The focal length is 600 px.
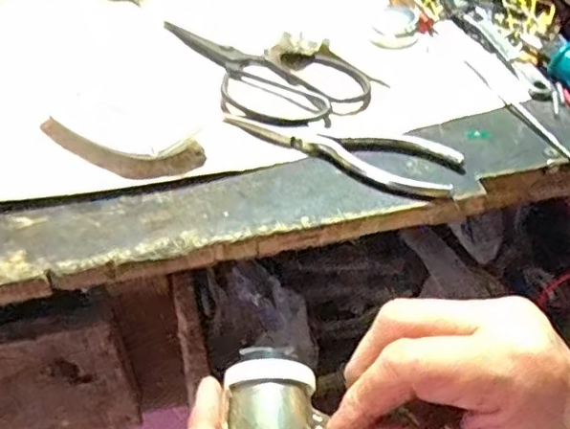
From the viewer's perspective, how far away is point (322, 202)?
0.347 metres

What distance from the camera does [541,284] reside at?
0.490m

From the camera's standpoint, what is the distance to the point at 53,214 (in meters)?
0.341

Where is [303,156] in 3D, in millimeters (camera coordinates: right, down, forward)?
(12, -36, 378)

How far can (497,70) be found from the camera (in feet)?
1.450

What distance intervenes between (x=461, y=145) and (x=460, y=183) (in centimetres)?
3.6

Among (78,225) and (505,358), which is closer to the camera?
(505,358)

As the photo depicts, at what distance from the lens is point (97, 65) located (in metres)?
0.457

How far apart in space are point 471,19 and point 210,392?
1.237 feet

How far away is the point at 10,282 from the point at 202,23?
28.9 cm

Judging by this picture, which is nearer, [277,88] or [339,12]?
[277,88]

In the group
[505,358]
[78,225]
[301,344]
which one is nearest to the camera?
[505,358]

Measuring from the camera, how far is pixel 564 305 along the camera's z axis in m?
0.487

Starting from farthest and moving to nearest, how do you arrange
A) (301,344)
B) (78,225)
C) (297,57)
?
(297,57) → (301,344) → (78,225)

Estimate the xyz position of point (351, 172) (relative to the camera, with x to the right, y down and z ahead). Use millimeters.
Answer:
(40, -25, 363)

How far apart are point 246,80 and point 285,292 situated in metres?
0.154

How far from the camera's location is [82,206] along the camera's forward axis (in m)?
0.345

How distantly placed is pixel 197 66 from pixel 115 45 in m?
0.083

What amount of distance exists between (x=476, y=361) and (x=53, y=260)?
214 mm

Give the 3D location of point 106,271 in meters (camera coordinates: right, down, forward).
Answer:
(-0.094, 0.030, 0.317)

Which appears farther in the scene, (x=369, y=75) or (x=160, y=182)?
(x=369, y=75)

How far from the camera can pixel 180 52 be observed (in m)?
0.466

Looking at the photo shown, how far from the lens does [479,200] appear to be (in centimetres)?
35.4
